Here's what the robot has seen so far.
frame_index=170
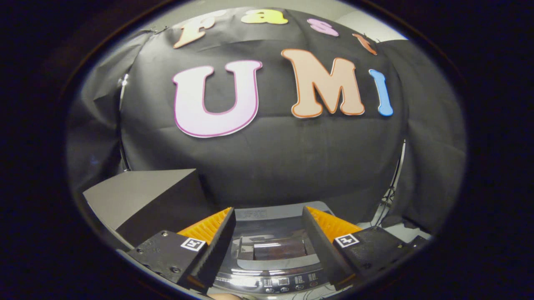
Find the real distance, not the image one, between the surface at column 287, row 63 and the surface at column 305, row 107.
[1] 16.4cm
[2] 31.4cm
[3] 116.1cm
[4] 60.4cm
2
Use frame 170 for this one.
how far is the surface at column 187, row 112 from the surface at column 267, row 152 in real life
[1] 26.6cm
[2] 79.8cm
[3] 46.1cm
3
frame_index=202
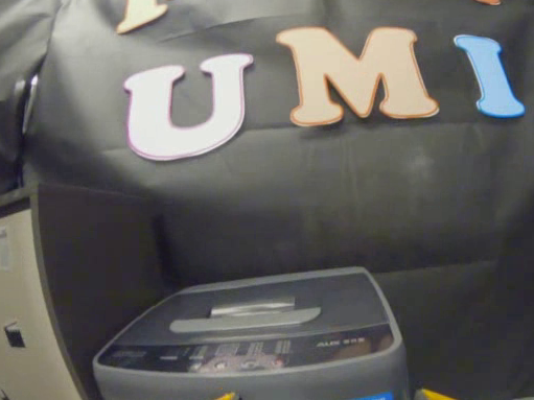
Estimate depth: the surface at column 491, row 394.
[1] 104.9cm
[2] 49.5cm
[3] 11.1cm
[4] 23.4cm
2
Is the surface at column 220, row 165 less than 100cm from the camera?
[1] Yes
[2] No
1
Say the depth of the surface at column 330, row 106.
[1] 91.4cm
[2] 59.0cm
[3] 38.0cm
2
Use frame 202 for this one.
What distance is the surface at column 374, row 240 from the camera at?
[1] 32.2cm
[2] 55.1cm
2
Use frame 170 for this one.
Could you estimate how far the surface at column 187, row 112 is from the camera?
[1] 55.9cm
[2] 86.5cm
1
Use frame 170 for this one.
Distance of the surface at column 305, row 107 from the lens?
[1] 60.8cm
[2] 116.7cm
1
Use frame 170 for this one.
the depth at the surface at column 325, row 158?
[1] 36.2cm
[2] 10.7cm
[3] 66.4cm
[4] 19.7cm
3
